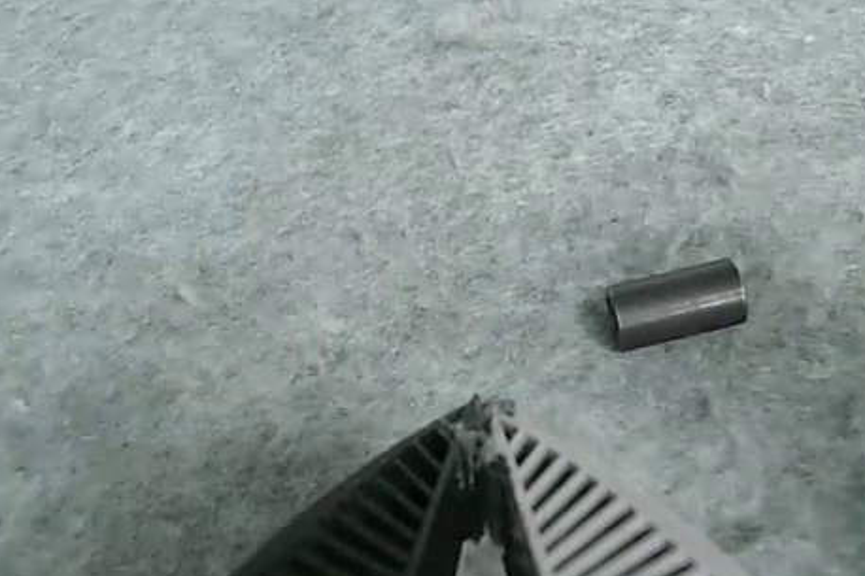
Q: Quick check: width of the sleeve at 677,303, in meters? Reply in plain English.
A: Width-wise, the sleeve at 677,303 comes in at 0.017 meters.
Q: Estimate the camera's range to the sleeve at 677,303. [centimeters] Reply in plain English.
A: Relative to the camera, the sleeve at 677,303 sits at a depth of 21.7 centimeters.
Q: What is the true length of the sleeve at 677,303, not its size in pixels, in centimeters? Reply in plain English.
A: Based on the photo, the length of the sleeve at 677,303 is estimated at 3.5 centimeters.
